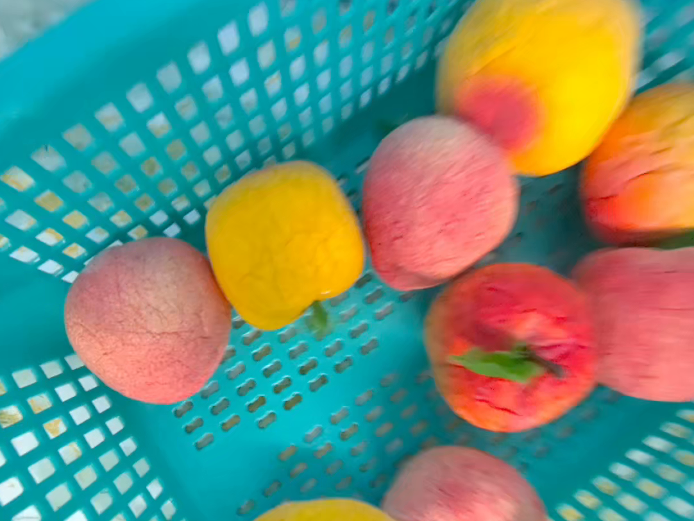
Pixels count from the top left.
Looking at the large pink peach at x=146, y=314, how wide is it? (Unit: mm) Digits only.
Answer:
54
